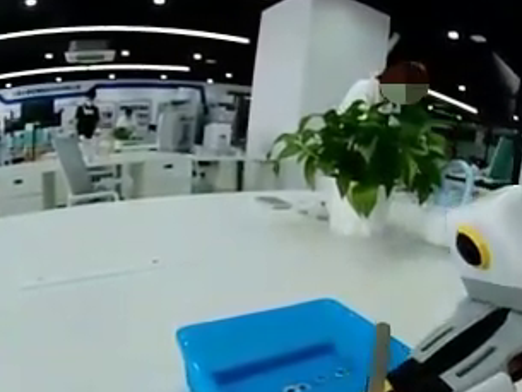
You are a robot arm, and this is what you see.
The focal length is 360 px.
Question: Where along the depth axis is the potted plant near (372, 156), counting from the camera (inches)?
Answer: The potted plant near (372, 156) sits about 27.5 in away.

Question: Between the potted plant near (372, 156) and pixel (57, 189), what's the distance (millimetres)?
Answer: Estimated: 2545 mm.

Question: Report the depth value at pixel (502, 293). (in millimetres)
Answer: Estimated at 160 mm.

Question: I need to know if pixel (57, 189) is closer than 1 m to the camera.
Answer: No

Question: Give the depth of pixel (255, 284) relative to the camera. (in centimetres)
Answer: Maybe 51.2 cm.

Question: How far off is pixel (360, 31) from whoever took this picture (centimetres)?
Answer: Pixel (360, 31) sits about 317.0 cm away.

